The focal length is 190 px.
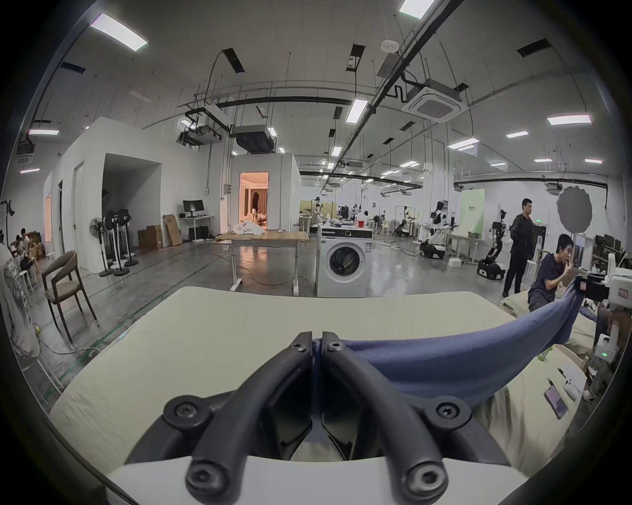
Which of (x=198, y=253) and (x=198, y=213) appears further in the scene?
(x=198, y=213)

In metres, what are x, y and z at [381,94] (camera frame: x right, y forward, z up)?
(1.351, 2.776, 3.274)

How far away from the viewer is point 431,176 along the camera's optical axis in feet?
19.093

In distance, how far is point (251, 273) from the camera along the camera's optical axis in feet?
9.515

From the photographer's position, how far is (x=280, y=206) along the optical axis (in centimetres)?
664.4

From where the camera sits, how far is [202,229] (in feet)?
16.943

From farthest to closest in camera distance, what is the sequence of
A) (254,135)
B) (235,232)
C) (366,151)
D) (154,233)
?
(366,151), (254,135), (154,233), (235,232)

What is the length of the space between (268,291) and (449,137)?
27.506 feet

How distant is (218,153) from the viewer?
533.2cm

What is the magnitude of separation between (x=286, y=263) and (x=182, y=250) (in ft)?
9.286

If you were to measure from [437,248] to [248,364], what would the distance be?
5148 mm

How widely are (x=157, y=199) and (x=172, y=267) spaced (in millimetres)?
2585

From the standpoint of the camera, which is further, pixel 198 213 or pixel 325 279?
pixel 198 213

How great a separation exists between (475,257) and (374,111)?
483.3 cm

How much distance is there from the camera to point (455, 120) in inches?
178.11

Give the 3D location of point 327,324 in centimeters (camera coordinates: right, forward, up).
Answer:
(4.5, 75.7, -30.7)

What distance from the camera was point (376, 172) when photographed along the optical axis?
7872 millimetres

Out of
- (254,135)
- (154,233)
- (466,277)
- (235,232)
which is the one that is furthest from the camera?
(254,135)

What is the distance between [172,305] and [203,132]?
19.132 ft

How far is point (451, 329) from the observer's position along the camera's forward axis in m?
0.670

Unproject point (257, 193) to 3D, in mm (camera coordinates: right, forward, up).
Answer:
(-2330, 6897, 2373)

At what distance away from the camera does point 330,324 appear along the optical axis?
0.763 m

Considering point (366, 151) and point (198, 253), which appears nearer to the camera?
point (198, 253)
